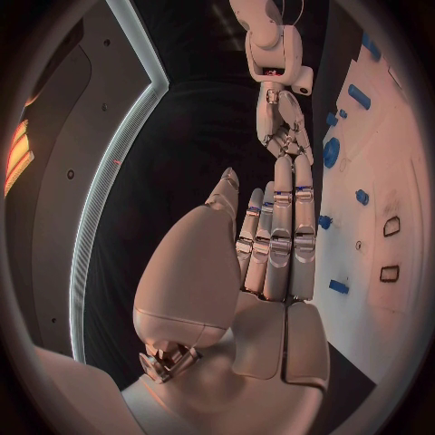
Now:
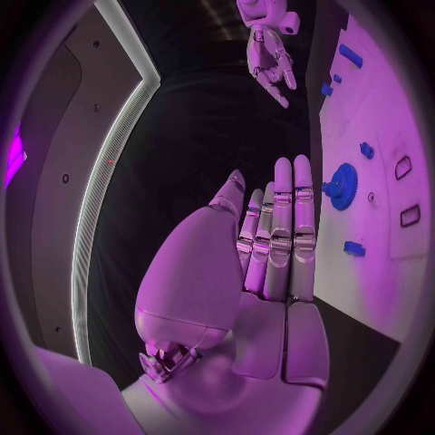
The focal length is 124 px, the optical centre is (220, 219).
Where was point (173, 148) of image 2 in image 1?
[178, 155]
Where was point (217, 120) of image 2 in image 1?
[223, 131]
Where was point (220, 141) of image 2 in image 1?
[225, 154]
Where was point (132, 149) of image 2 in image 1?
[138, 152]
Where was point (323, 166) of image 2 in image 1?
[322, 198]
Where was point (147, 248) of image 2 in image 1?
[148, 252]
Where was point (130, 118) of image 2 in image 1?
[138, 119]
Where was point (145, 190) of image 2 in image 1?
[149, 195]
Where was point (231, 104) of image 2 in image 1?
[237, 117]
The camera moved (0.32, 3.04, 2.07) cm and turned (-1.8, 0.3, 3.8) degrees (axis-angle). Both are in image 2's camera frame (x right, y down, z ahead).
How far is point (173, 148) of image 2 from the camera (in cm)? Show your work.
In image 1: (178, 155)
Lens distortion: too large to triangulate
Depth: about 77.6 cm
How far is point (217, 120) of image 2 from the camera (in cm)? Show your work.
In image 1: (223, 131)
Lens distortion: too large to triangulate
Depth: about 73.5 cm
